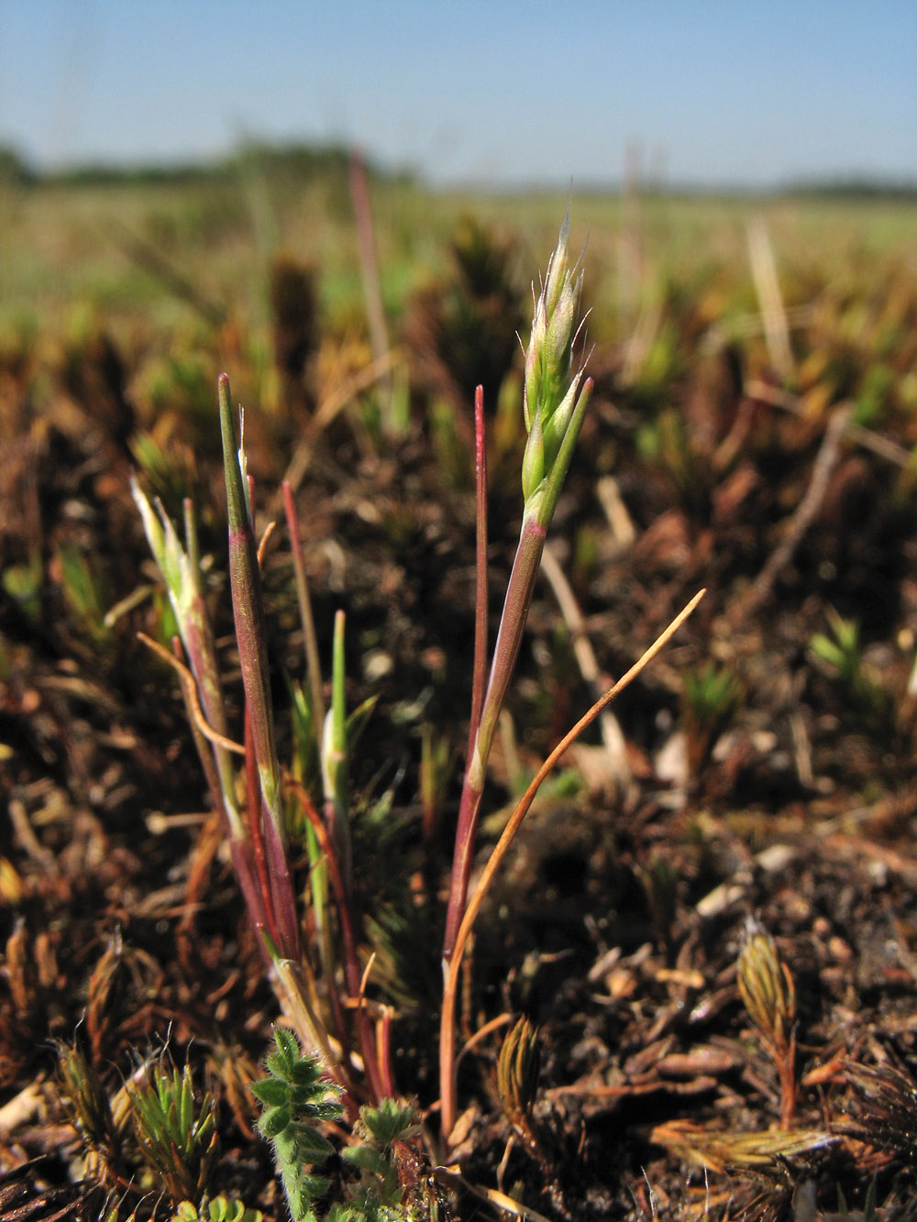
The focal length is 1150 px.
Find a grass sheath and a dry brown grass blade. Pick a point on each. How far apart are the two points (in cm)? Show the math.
Grass sheath: at (498, 859), depth ≈ 5.5 cm
Dry brown grass blade: at (735, 1145), depth ≈ 6.4 cm
Difference across the image ≈ 2.3 cm
Depth difference = 6.4 - 5.5 = 0.9 cm
Straight-line distance = √(difference across the image² + depth difference²) = √(2.3² + 0.9²) = 2.5 cm
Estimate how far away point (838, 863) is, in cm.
8.4
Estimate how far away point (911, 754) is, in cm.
8.8
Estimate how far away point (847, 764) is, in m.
0.092
